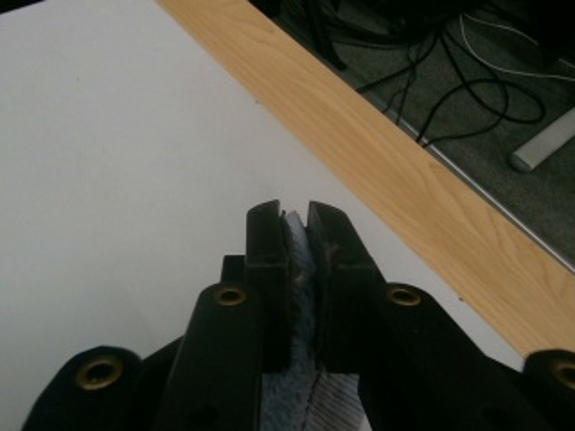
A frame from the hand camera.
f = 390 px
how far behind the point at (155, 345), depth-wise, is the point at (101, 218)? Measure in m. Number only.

0.031

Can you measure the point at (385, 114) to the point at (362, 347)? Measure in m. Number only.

1.242

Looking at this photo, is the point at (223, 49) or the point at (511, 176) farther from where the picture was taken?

point at (511, 176)

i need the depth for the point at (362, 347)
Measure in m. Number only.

0.076

